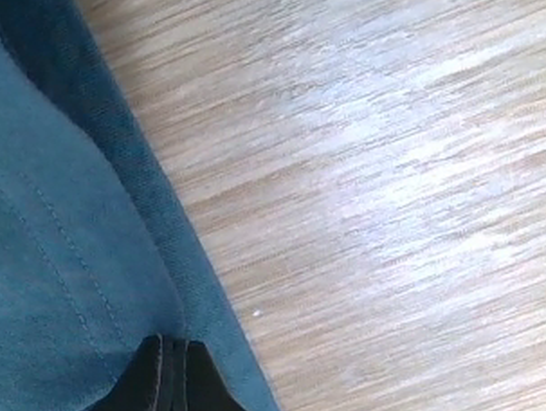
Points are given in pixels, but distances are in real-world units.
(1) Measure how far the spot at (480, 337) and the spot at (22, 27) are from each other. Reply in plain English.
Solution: The direct distance between the spot at (480, 337) and the spot at (22, 27) works out to 4.8 in.
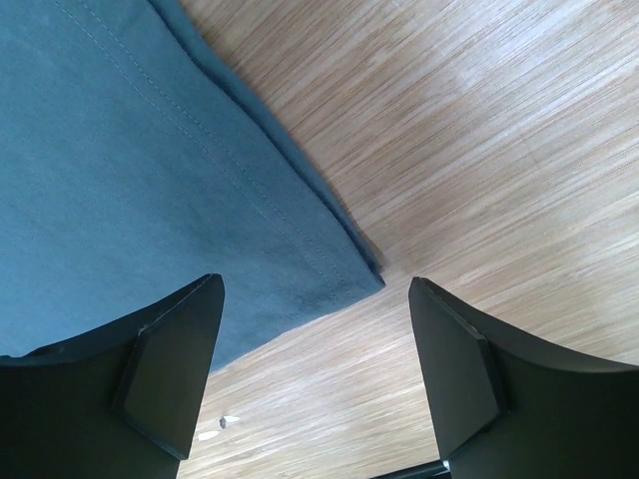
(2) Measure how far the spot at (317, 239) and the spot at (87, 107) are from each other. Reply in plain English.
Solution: The direct distance between the spot at (317, 239) and the spot at (87, 107) works out to 3.6 in.
